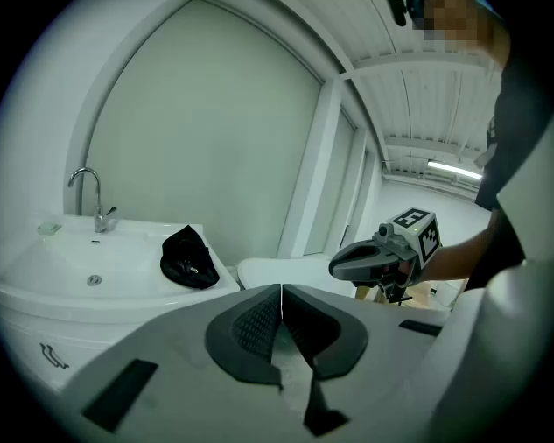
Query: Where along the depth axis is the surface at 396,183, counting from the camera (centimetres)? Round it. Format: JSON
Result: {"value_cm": 282}
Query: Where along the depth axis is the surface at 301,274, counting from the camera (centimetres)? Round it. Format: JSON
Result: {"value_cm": 97}
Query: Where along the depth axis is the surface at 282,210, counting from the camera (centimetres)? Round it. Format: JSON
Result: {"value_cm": 121}
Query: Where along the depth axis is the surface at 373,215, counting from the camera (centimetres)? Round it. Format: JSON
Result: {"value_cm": 315}
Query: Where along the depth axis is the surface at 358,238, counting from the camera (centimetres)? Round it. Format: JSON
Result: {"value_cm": 248}
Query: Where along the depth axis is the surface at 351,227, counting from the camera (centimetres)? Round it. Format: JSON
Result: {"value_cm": 239}
